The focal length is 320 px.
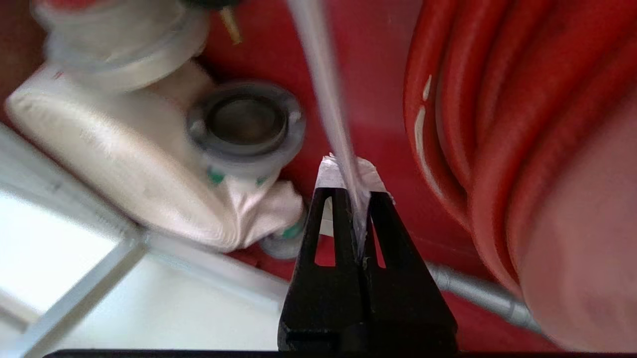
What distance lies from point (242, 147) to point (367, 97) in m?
0.116

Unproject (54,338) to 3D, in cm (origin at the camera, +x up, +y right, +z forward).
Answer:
(-20.1, -32.4, 39.9)

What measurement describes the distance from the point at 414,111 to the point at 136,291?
470mm

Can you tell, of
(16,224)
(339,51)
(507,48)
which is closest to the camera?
(507,48)

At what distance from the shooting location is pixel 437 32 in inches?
6.31

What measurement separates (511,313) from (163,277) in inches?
17.78

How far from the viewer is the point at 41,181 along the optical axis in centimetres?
33.4

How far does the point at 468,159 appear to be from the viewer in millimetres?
193

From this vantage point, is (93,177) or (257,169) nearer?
(257,169)

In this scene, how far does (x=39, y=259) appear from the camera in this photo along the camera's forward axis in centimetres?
53.7

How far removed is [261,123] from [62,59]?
0.473 ft

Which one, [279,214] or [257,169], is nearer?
[257,169]

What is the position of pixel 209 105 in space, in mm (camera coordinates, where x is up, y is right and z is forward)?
(65, -97, 291)

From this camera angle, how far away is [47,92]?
9.89 inches

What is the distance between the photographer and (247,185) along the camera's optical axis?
318mm

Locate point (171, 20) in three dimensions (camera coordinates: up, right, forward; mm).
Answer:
(95, -88, 196)

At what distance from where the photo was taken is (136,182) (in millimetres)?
317

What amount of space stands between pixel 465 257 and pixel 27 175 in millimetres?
524

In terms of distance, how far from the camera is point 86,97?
0.822 feet

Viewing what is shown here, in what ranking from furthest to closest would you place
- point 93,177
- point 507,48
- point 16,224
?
point 16,224, point 93,177, point 507,48

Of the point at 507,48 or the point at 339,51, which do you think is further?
the point at 339,51

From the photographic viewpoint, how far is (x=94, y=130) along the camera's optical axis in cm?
25.4

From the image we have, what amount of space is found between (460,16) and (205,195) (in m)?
0.260
